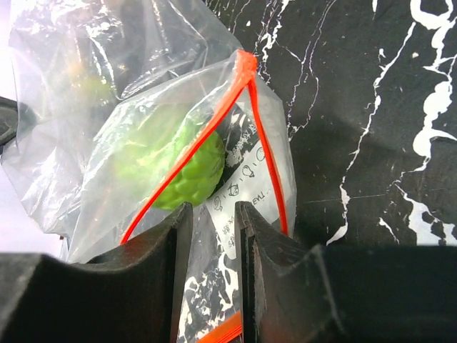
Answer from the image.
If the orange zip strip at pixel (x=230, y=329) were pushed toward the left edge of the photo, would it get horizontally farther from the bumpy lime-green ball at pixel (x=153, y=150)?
no
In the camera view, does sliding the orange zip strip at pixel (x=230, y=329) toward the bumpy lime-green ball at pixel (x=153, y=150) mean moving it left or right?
left
